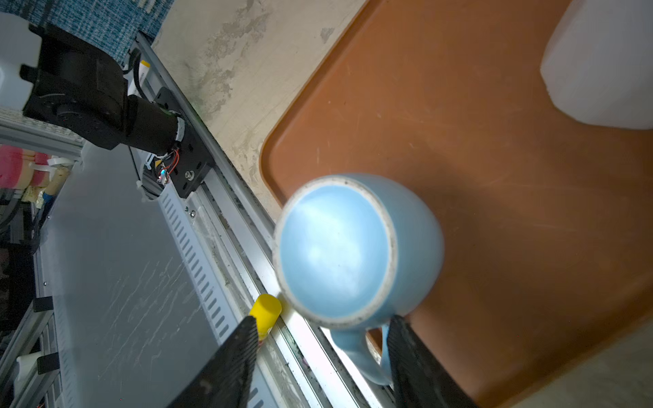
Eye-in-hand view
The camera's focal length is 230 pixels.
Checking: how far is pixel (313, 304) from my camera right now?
Relative to the camera, pixel (313, 304) sits at a depth of 9.4 cm.
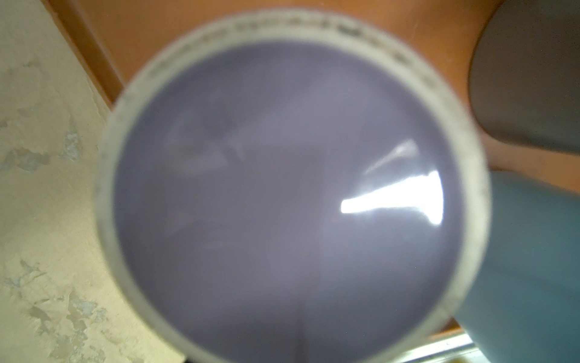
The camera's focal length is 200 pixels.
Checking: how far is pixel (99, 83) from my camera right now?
Relative to the camera, pixel (99, 83) sits at a depth of 10.8 cm.
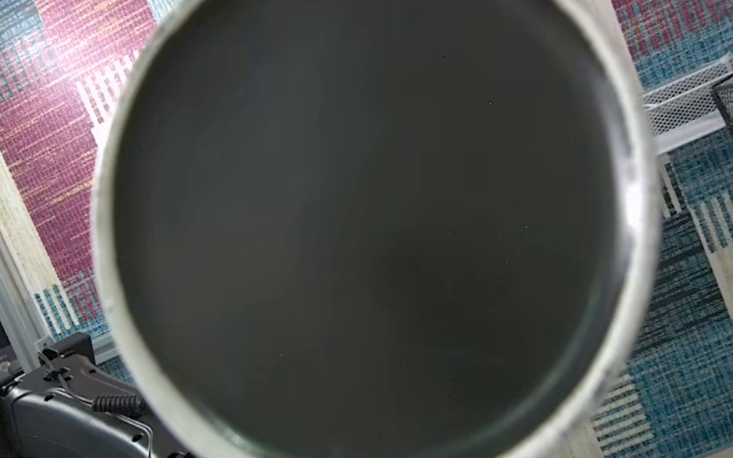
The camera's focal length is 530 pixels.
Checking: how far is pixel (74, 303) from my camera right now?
Relative to the camera, pixel (74, 303) sits at a depth of 74.0 cm.
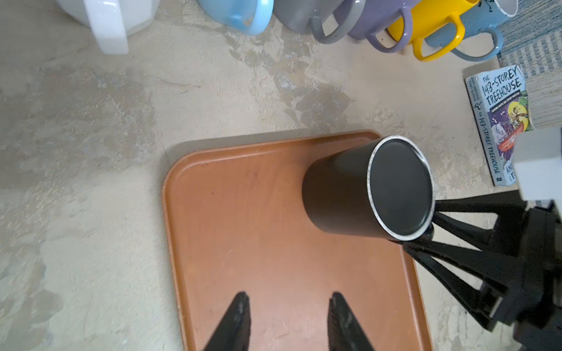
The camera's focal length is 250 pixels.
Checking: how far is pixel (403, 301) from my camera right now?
Relative to the camera, pixel (403, 301) sits at a depth of 31.5 cm.
